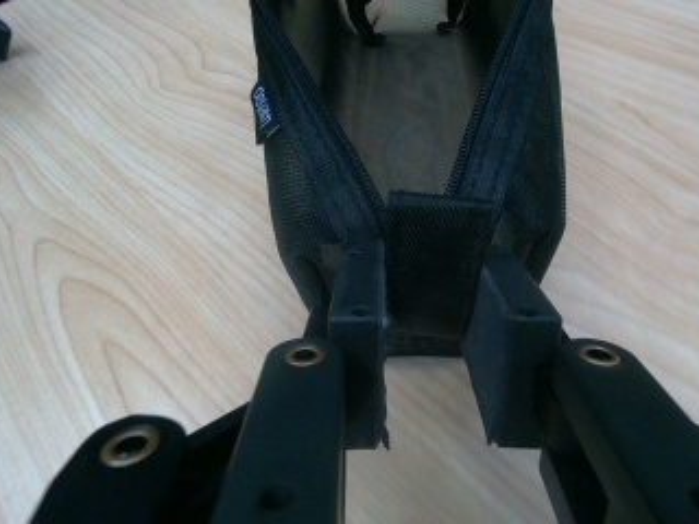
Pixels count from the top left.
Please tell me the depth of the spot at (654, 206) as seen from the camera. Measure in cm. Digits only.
17.3

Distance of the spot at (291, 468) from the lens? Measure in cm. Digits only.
5.3

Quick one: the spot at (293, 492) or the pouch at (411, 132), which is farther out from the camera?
pouch at (411, 132)

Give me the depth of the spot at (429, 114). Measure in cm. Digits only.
21.0

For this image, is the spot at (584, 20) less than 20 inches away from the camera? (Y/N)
Y

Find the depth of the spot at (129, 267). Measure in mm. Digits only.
189

